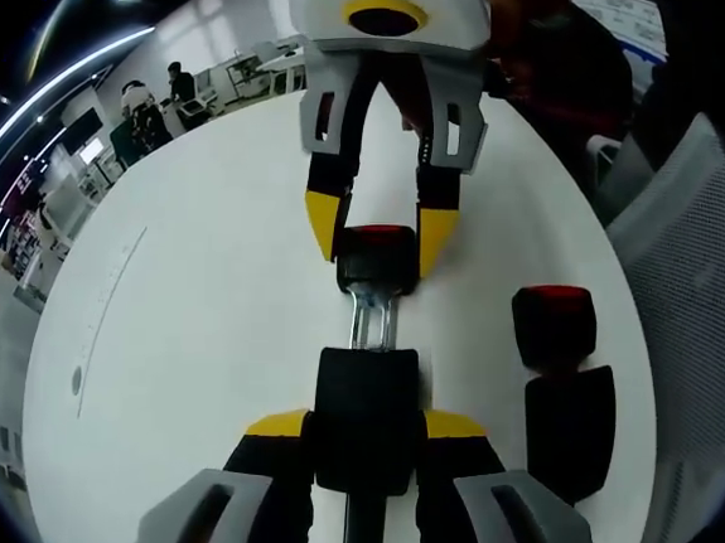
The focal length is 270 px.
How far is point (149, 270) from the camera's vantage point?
246 millimetres

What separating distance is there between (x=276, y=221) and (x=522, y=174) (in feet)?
0.81

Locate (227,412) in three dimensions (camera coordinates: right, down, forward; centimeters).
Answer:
(-9.0, 9.3, 14.4)

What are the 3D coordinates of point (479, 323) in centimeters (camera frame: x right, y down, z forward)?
(7.2, 3.1, 15.2)

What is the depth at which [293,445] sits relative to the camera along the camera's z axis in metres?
0.07

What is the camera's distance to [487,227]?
193 mm

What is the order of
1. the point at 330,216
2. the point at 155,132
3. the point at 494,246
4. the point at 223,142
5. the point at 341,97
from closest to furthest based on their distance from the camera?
the point at 341,97, the point at 330,216, the point at 494,246, the point at 223,142, the point at 155,132

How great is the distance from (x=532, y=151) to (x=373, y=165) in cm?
19.2

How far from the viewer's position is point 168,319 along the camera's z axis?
197 millimetres

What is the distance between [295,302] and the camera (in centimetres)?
18.3

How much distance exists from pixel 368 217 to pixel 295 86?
2.02 metres

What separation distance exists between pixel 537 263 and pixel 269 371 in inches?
7.97

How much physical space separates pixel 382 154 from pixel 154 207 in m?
0.38

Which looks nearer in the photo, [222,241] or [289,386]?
[289,386]

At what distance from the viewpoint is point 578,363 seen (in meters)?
0.11

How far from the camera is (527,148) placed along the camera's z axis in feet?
0.82

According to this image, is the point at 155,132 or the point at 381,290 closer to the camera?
the point at 381,290

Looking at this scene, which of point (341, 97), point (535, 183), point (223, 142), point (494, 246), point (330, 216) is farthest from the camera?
point (223, 142)

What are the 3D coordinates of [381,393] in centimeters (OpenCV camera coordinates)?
(0.8, 5.3, 10.8)

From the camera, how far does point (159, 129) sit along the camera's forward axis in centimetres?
188.3

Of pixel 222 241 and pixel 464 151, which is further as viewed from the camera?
pixel 222 241

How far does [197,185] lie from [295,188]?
0.637 ft

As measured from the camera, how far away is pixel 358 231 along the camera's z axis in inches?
6.70
